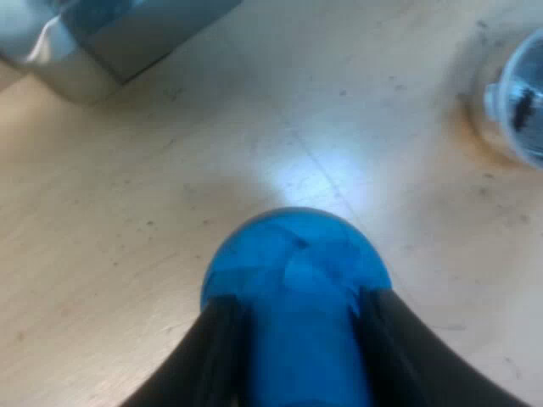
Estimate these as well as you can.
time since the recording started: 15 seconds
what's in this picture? a gripper's dark fingers are around a blue, round-ended object over a speckled wooden surface, with a shiny metal thing at the top left and part of a round container at the top right.
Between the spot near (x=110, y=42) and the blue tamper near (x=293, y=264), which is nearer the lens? blue tamper
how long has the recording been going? 15 seconds
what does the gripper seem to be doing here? it seems to be picking up or moving a blue object with a round end.
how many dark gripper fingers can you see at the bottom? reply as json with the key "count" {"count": 2}
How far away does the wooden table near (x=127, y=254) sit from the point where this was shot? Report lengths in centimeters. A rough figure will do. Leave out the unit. 22
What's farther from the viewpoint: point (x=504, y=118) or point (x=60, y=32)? point (x=504, y=118)
